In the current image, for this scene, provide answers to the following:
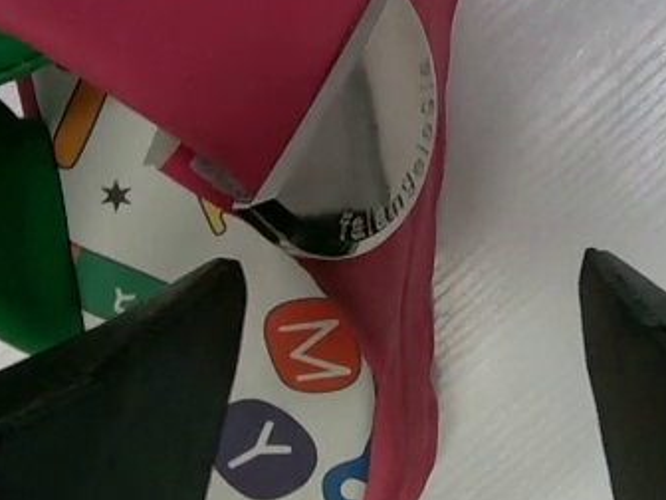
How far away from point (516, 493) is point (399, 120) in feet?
0.453

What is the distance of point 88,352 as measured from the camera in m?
0.104

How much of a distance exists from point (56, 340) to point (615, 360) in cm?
11.7

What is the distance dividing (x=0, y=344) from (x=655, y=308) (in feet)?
0.602

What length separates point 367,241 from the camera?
0.140 meters

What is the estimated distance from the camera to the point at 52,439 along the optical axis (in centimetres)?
8.2

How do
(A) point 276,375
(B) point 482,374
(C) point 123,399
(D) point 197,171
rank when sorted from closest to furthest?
1. (C) point 123,399
2. (D) point 197,171
3. (A) point 276,375
4. (B) point 482,374

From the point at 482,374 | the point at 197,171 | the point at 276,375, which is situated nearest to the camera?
the point at 197,171

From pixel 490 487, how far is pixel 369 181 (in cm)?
13.1

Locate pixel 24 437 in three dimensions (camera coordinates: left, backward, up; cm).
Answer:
(2.8, -7.7, -1.7)

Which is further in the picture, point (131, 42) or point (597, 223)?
point (597, 223)

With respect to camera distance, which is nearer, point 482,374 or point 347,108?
point 347,108

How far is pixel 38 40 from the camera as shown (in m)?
0.110

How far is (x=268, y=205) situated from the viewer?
0.408ft

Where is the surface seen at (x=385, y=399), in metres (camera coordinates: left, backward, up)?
(-0.012, -0.184, -0.034)

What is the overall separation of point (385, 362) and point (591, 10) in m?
0.099

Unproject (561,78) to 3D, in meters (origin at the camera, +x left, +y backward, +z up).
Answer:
(-0.058, -0.190, 0.043)

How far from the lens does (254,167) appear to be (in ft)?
0.396

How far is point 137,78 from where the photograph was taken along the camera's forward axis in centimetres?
11.3

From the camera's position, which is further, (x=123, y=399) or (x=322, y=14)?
(x=322, y=14)

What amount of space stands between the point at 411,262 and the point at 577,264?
0.054m

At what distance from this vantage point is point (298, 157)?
12.3 centimetres

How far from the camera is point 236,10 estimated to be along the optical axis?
0.118 m
